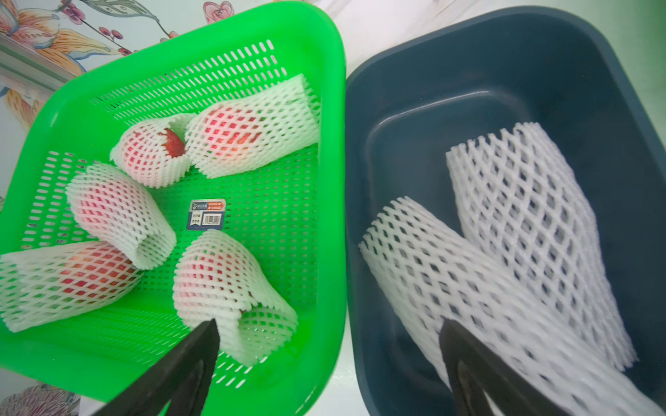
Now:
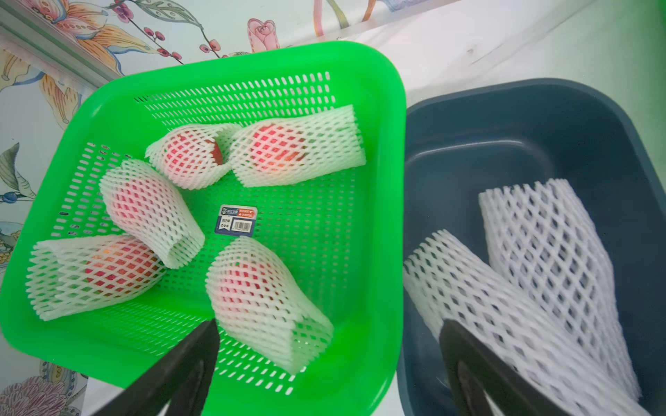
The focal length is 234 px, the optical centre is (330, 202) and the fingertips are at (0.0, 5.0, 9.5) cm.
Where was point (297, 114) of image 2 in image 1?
[251, 94]
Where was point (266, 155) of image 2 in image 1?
[217, 140]
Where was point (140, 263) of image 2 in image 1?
[113, 267]
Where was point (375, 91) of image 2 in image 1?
[317, 53]
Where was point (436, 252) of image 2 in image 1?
[393, 221]
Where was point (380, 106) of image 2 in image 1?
[321, 68]
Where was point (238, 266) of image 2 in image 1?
[196, 260]
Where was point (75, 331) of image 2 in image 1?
[48, 341]
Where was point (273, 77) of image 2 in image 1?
[215, 55]
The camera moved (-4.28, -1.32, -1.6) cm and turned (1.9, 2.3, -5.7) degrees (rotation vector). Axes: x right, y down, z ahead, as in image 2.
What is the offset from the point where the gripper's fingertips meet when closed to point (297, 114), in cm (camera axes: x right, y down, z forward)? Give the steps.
Same point in image 1: (251, 94)
Lens distortion: small
Without the rotation = (251, 94) rotated by (-1.9, -2.3, 5.7) degrees = (252, 94)
Shift in x = 252 - 297 = -45 px
Pixels from centre = 252 - 330 = -78 px
Depth = (focal length · move right - pixels from centre · move ahead) / shift = (234 · (-4.28) - (-78) · (-1.6)) / (-45) = (-1001.52 - 124.8) / (-45) = -1126.32 / (-45) = 25.0 cm
Right of the camera ≈ -3.5 cm
Down from the camera ≈ -8.7 cm
Offset = (right, down, depth) - fingertips = (-3.5, -8.7, 25.0) - (0.0, 5.0, 9.5) = (-3.5, -13.7, 15.5) cm
Would closing now pinch that exact spot? no
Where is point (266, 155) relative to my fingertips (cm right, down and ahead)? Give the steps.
Same point in image 1: (217, 140)
Lens distortion: small
Without the rotation = (217, 140) rotated by (-1.9, -2.3, 5.7) degrees = (213, 136)
Shift in x = 213 - 266 = -53 px
Pixels from centre = 213 - 330 = -117 px
Depth = (focal length · move right - pixels from centre · move ahead) / shift = (234 · (-4.28) - (-117) · (-1.6)) / (-53) = (-1001.52 - 187.2) / (-53) = -1188.72 / (-53) = 22.4 cm
Right of the camera ≈ -6.2 cm
Down from the camera ≈ -4.3 cm
Offset = (right, down, depth) - fingertips = (-6.2, -4.3, 22.4) - (0.0, 5.0, 9.5) = (-6.2, -9.3, 12.9) cm
Would closing now pinch that exact spot? no
